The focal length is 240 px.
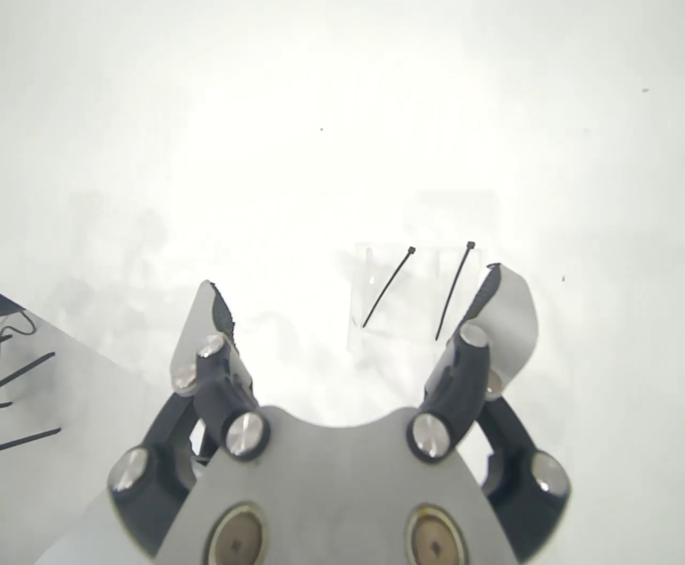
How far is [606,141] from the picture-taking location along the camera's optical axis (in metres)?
0.176

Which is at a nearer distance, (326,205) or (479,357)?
(479,357)

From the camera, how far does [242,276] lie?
0.273 metres

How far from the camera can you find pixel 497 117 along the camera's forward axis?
191 mm

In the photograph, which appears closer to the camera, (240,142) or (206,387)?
(206,387)

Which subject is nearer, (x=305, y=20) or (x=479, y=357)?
(x=479, y=357)

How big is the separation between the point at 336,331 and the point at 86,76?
0.447 meters

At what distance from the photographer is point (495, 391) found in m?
0.075

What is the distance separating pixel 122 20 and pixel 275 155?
0.260m

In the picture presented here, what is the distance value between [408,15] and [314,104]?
0.340 feet

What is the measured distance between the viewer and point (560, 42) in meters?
0.175

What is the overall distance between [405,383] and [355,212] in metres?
0.174

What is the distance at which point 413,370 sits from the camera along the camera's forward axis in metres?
0.230

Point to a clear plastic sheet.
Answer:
(421,299)

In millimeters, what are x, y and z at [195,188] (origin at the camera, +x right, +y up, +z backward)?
(-191, 87, -273)

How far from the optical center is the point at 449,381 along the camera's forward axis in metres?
0.073

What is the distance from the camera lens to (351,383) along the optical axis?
0.249m

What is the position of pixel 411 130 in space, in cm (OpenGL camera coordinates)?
(4.4, 11.8, -20.9)
